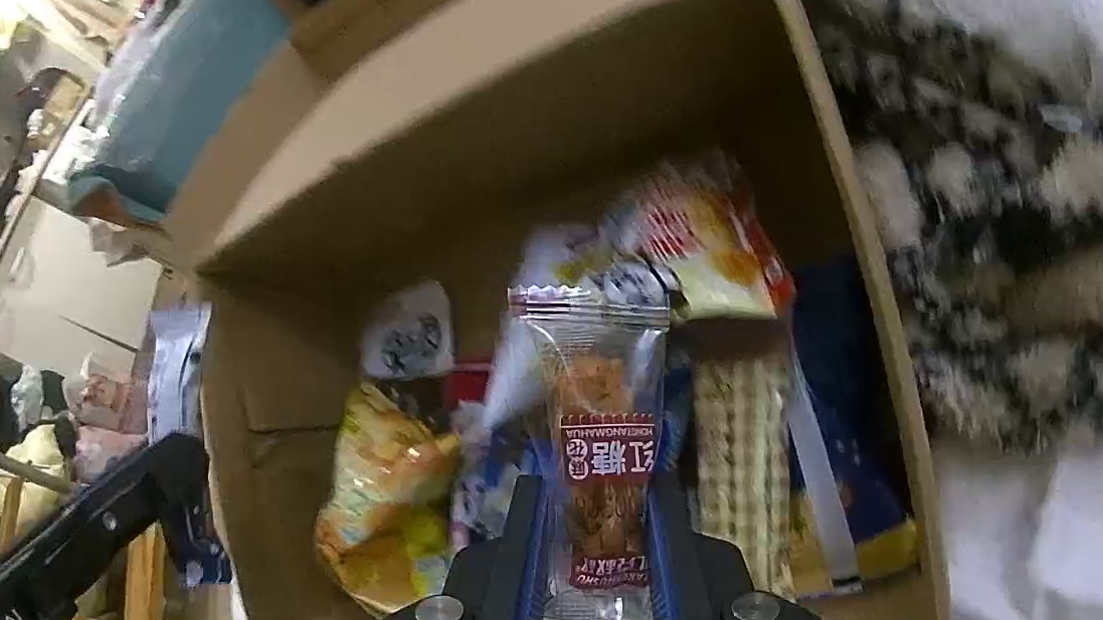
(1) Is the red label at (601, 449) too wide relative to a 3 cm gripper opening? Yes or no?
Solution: no
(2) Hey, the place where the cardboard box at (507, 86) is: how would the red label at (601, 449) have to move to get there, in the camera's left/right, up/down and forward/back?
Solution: 3 cm to the left, 10 cm up, 5 cm forward
